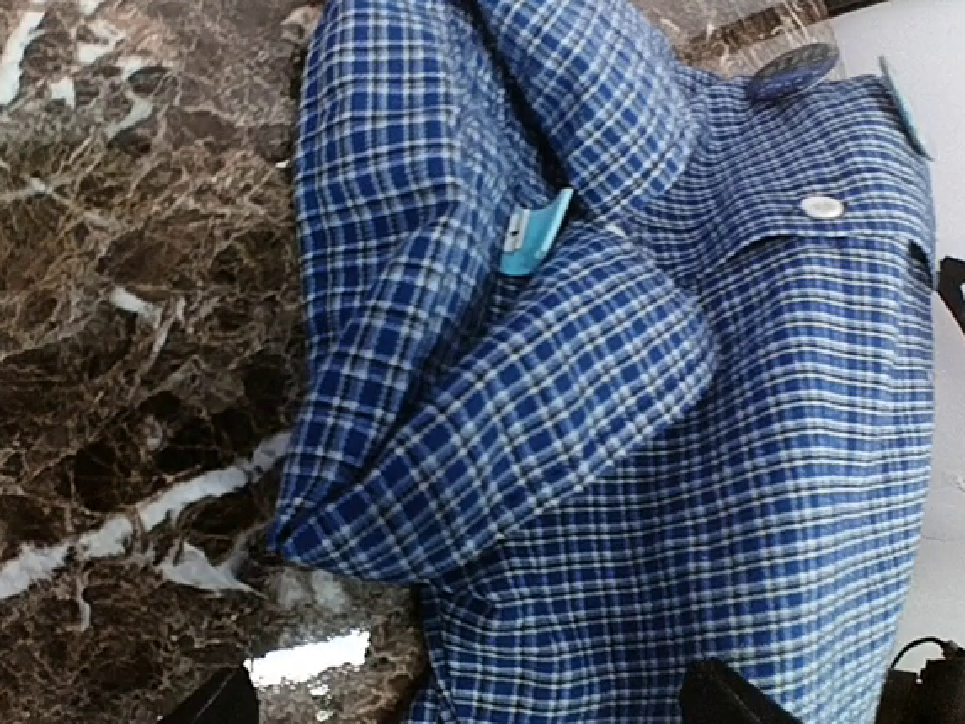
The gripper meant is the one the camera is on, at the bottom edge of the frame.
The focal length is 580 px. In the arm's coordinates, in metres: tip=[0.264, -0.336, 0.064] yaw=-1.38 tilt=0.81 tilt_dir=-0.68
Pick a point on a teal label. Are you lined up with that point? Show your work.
Teal label: pixel (531, 233)
Where the gripper would land, going straight down: (345, 645)
Gap right in the picture ≈ 0.031 m
Gap up in the picture ≈ 0.094 m
Picture right, in the arm's axes = (cos(yaw), sin(yaw)) = (cos(-1.38), sin(-1.38)) = (0.190, -0.982)
Picture up, in the arm's axes = (-sin(yaw), cos(yaw)) = (0.982, 0.190)
Move = gap right · picture right + gap up · picture up = 0.031 · (0.190, -0.982) + 0.094 · (0.982, 0.190) = (0.098, -0.013) m
Target = tip + move = (0.264, -0.336) + (0.098, -0.013) = (0.362, -0.349) m
Distance to move = √(0.098² + (-0.013)²) = 0.099 m
Lined up (within 0.02 m)? 0.099 ≥ 0.02, so no
